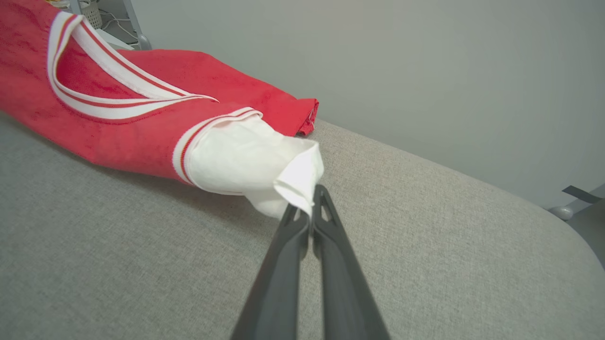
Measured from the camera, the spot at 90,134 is 203 millimetres away.
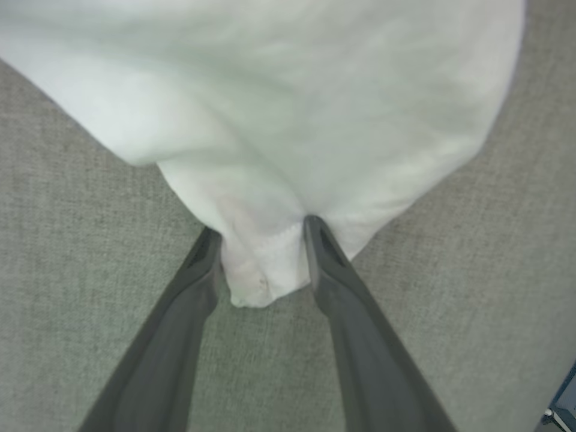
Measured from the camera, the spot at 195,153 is 85 millimetres away.
